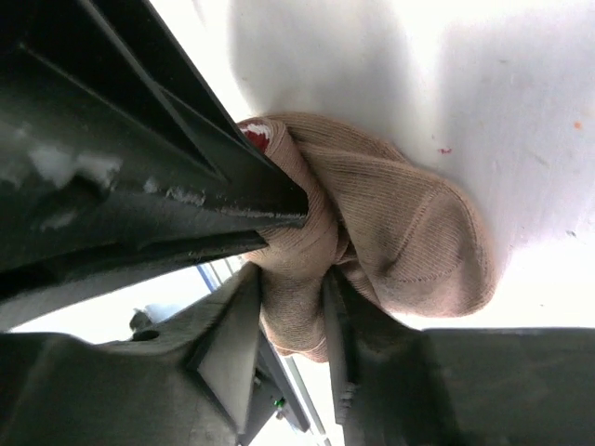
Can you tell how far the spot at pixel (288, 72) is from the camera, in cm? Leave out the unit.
11.6
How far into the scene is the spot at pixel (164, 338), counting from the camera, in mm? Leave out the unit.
72
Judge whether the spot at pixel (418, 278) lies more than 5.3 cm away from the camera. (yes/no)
Yes.
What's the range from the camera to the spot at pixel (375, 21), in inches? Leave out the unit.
3.5
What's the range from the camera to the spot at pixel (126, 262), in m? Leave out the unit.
0.067
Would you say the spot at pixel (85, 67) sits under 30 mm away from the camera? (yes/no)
No.
